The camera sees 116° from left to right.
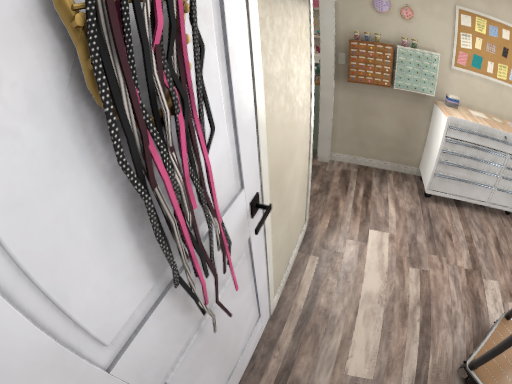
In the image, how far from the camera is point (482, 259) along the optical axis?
4.914 feet

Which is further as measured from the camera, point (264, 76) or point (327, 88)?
point (327, 88)

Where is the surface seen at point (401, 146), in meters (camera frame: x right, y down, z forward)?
(1.617, -0.506, 2.463)

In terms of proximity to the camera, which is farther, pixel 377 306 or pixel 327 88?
pixel 327 88

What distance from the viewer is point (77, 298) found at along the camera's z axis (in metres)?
0.265

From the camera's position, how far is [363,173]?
8.692ft

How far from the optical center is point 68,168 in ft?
0.787

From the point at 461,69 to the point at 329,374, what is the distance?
2.784 metres

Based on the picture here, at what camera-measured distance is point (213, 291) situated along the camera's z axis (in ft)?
2.148

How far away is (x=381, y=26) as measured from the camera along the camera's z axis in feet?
6.047

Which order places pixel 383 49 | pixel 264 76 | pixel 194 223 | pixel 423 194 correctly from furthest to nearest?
pixel 423 194 > pixel 383 49 > pixel 264 76 > pixel 194 223

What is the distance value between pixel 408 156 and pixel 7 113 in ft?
10.073

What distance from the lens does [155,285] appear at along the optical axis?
0.438m

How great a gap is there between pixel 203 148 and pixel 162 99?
0.429 ft

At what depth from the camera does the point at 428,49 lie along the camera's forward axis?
176.1cm

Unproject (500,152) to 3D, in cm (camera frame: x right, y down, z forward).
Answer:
(224.2, -36.2, 152.7)

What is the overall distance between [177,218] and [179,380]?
51.5 centimetres

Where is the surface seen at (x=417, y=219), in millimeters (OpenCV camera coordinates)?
(1486, 253, 1993)

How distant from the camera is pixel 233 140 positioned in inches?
25.09

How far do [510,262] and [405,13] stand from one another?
2481mm

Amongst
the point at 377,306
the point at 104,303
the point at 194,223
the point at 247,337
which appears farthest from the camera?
the point at 377,306

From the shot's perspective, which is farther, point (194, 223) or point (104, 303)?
point (194, 223)

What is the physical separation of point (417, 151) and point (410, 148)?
9.3cm
